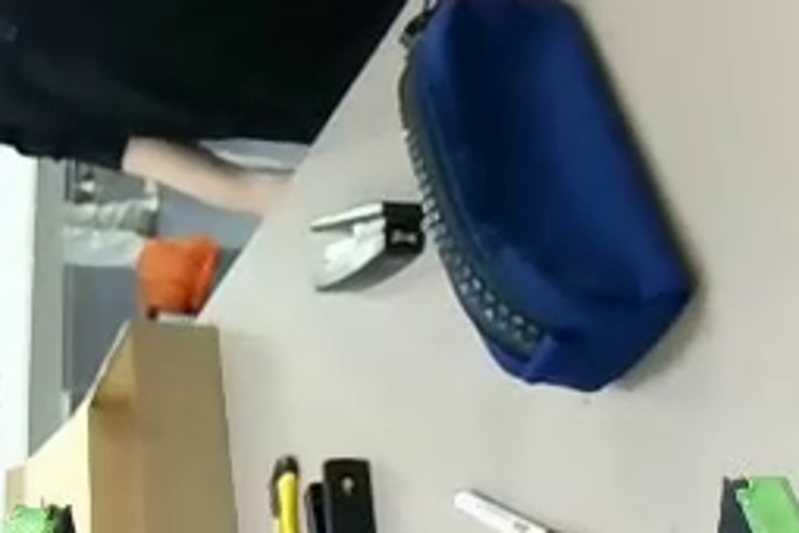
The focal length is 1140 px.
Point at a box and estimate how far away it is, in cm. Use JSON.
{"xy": [173, 440], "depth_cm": 99.3}
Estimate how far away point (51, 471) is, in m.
1.234
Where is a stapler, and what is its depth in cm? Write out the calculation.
Location: (374, 239)
Endpoints: (364, 203), (374, 284)
Span in the image = sqrt((374 - 364)^2 + (284 - 203)^2) = 82 px
Real span: about 5.6 cm
Depth = focal length * real span / span in the image = 1140 * 5.6 / 82 = 77.9 cm
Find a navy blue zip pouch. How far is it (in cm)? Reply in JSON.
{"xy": [562, 255], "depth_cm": 48.1}
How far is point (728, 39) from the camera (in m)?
0.482
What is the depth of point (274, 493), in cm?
87.6
